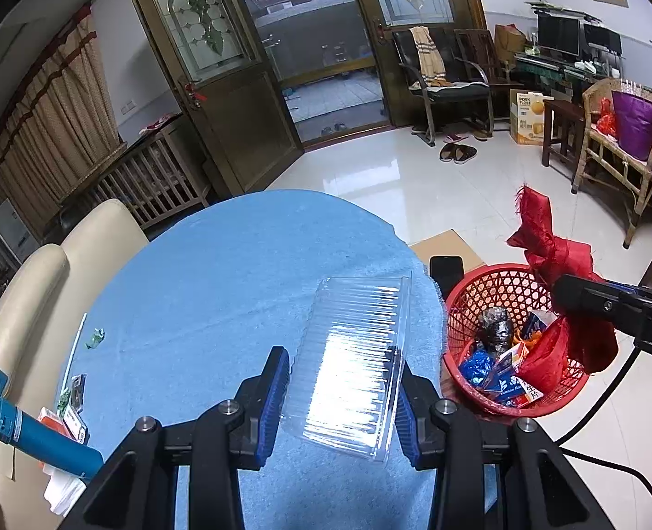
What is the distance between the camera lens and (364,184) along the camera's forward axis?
180.8cm

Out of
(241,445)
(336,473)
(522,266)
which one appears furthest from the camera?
(522,266)

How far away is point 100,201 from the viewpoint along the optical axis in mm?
1864

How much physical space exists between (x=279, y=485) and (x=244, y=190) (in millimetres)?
2052

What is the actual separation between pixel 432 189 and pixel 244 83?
61.93 inches

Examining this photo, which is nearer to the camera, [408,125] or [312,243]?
[312,243]

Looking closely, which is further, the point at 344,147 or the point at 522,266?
the point at 344,147

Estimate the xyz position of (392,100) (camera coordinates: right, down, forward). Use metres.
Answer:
(0.597, -1.524, 2.243)

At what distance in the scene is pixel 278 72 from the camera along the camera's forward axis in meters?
2.131

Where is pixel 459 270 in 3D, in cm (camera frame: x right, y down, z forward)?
(28.3, 0.9, 55.2)

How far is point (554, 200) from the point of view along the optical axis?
3.884ft

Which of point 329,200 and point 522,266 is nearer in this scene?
point 522,266

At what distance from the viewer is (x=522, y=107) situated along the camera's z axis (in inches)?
58.40

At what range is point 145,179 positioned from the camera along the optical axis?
1828mm

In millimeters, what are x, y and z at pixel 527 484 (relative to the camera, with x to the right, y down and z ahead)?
(47, 51, 37)

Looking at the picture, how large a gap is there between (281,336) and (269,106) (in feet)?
7.363

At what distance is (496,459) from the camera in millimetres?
56

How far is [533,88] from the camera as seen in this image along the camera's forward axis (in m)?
1.550

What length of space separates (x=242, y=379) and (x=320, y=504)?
182mm

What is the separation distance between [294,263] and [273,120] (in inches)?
83.14

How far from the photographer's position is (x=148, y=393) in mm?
345

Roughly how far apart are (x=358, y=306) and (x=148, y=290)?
1.923 ft

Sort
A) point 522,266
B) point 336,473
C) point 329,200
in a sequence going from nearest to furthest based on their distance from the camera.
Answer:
point 336,473 → point 522,266 → point 329,200
